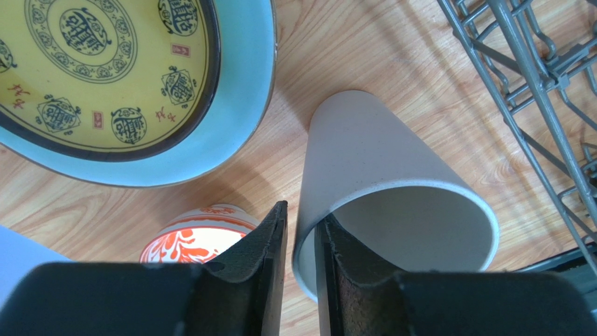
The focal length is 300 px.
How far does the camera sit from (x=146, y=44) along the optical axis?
0.168 metres

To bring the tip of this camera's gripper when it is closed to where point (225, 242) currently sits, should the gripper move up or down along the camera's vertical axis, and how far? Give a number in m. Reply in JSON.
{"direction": "down", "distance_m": 0.033}

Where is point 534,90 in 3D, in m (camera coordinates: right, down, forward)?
(0.097, -0.034, 0.126)

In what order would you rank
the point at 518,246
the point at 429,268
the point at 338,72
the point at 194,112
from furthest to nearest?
the point at 518,246 > the point at 338,72 > the point at 194,112 > the point at 429,268

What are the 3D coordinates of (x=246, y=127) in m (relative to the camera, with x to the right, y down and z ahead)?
(-0.034, -0.027, 0.188)

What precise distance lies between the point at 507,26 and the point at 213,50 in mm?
135

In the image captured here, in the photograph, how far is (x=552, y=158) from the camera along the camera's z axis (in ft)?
0.863

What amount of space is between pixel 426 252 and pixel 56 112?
23.4 centimetres

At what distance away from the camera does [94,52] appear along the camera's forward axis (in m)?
0.169

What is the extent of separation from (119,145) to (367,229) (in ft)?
0.553

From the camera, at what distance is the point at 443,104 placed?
0.751ft

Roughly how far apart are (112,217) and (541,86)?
327 mm

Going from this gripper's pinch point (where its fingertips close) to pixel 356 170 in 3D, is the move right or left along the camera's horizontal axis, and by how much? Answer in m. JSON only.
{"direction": "right", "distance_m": 0.024}

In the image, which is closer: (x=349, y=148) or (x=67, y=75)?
(x=349, y=148)

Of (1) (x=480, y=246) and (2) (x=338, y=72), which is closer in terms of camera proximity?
(1) (x=480, y=246)

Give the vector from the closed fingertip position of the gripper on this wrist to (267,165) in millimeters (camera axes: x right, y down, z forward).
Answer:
(-28, -23, 106)

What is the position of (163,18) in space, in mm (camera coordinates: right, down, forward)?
(-74, -81, 161)

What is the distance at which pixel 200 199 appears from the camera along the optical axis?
27.4 centimetres

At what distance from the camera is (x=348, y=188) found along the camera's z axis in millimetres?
121

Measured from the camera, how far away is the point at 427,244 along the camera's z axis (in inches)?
6.53

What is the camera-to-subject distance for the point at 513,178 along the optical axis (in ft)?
0.903

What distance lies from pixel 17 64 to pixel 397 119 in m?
0.219

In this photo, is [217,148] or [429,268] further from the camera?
[217,148]

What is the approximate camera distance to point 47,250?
33.2 cm

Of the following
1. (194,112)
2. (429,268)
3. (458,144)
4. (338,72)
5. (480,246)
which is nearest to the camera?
(480,246)

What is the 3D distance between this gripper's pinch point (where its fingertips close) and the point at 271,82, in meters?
0.075

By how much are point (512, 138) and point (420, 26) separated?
0.131 metres
